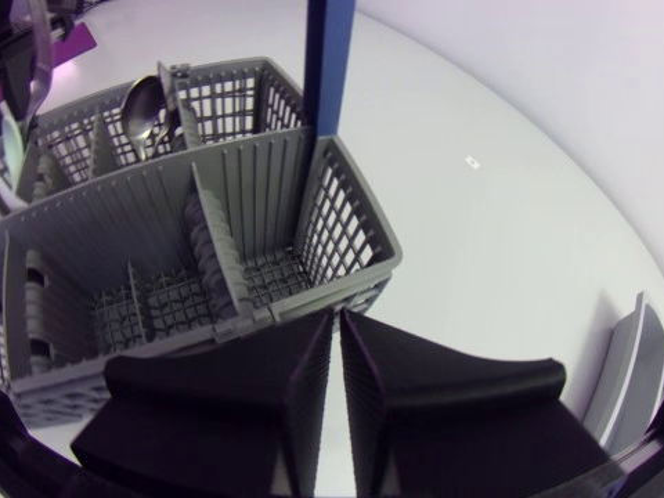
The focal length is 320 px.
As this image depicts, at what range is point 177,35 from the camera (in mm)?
390

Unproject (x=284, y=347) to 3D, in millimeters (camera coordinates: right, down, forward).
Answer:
(-11, 23, 69)

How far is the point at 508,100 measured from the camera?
485 millimetres

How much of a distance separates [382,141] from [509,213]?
16.5 cm

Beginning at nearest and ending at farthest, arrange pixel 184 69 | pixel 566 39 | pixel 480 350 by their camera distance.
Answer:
1. pixel 184 69
2. pixel 480 350
3. pixel 566 39

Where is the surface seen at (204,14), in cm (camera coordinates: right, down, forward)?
(-25.5, -45.2, 44.9)

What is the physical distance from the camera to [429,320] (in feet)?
0.75

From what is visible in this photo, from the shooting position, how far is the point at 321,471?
0.16 metres

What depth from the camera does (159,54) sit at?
1.155 ft

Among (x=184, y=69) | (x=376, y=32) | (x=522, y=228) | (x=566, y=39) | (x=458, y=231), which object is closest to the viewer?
(x=184, y=69)

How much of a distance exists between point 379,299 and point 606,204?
1.625 feet

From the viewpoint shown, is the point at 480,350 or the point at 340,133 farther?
the point at 340,133

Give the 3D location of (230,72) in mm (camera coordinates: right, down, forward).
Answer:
(-78, -132, 201)

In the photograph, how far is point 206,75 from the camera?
0.20 metres

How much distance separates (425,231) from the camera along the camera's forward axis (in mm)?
273

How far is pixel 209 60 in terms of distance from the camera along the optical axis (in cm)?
35.6

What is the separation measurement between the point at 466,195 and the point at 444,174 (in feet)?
0.11

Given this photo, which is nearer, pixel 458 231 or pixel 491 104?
pixel 458 231

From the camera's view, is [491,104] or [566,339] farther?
[491,104]

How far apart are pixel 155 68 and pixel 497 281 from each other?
0.49 metres

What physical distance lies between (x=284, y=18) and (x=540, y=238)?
22.38 inches

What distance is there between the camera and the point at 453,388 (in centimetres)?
4.0

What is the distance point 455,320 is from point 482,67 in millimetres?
512
